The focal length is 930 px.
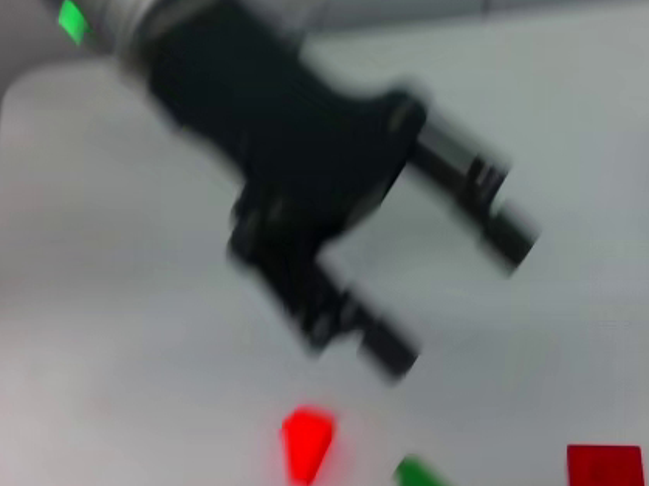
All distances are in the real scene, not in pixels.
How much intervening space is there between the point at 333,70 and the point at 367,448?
0.29 metres

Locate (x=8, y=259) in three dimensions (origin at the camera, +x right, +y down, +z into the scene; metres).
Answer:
(-0.179, 0.009, 0.552)

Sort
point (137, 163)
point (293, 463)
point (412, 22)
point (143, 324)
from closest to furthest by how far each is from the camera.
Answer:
1. point (293, 463)
2. point (143, 324)
3. point (137, 163)
4. point (412, 22)

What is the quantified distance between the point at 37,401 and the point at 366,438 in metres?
0.17

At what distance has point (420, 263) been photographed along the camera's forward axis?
1.745 ft

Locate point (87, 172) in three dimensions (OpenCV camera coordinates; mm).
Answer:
(-147, -44, 596)

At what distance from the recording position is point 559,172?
22.56 inches

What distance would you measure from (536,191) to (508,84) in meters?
0.10

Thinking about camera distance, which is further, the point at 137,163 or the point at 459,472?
the point at 137,163

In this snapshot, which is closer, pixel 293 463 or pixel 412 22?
pixel 293 463

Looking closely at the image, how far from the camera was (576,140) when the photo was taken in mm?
591

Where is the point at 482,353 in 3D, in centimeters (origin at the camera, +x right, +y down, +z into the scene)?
(8.3, 5.8, 49.1)

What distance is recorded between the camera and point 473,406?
18.56 inches

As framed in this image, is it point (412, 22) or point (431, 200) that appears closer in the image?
point (431, 200)

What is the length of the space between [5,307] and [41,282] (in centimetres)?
2.3

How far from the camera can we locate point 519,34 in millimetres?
666

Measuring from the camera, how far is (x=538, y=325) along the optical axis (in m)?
0.50

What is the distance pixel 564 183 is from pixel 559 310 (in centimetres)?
9.8

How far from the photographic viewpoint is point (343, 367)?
49.1cm

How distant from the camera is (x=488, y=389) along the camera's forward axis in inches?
18.77

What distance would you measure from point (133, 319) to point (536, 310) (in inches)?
8.60

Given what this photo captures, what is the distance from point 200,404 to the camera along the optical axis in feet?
1.58

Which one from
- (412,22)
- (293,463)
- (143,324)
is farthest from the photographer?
(412,22)
